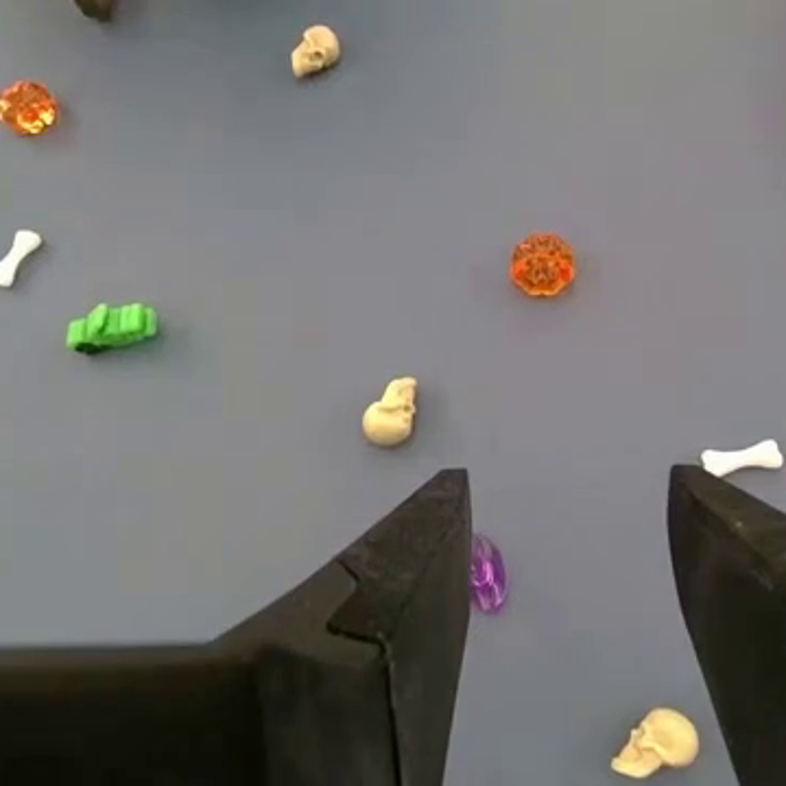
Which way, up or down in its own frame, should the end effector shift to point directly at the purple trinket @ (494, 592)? down
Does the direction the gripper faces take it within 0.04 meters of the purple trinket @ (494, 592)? Nope.
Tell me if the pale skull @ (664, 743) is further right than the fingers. Yep.
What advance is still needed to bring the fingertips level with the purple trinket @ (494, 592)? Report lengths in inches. 3.5
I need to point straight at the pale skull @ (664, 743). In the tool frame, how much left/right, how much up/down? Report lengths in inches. right by 1.4 and down by 4.1
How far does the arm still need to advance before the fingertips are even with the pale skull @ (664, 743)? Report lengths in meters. 0.051
